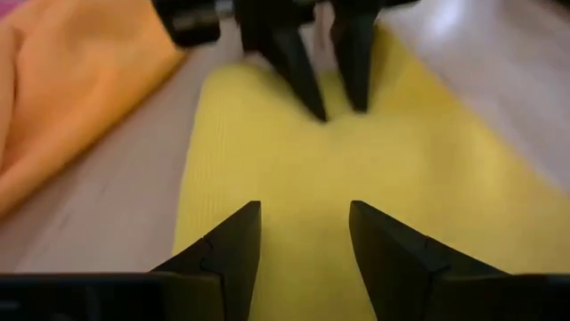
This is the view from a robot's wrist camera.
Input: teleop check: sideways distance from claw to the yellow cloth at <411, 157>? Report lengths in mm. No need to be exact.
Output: right: 54 mm
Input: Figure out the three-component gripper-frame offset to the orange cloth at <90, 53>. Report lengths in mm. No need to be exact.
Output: left: 156 mm, up: 56 mm, forward: 134 mm
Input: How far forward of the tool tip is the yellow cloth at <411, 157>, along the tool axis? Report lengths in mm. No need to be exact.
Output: around 44 mm
